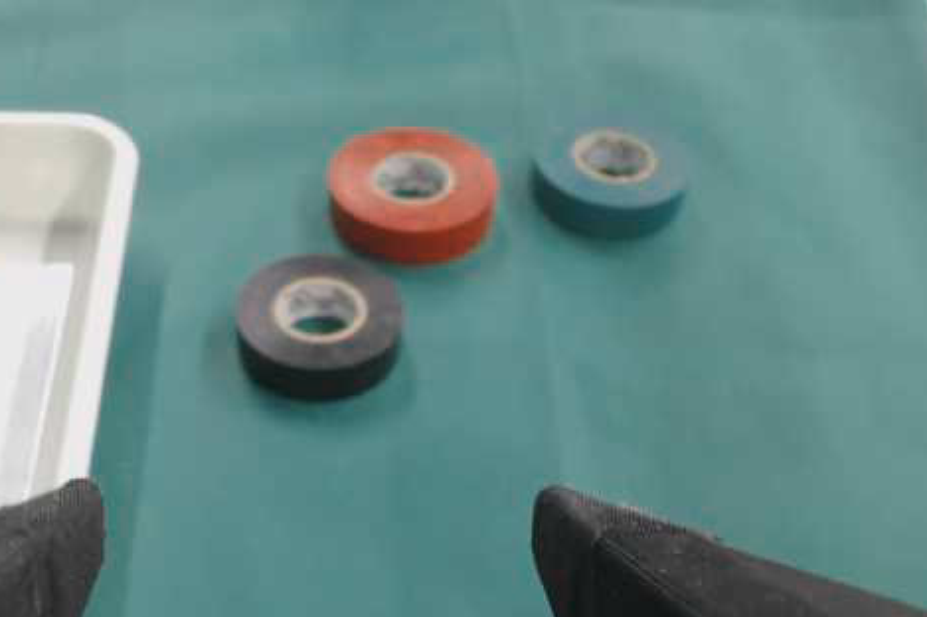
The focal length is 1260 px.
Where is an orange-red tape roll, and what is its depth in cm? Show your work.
Location: (412, 188)
Edge pixels: (331, 196), (497, 196)
Size in pixels = 497 − 331 = 166 px
Actual size ≈ 7.2 cm
Depth = focal length × actual size ÷ size in pixels = 1260 × 7.2 ÷ 166 = 54.7 cm
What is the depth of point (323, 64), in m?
0.638
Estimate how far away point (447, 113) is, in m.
0.614
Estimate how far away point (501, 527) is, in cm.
45.2
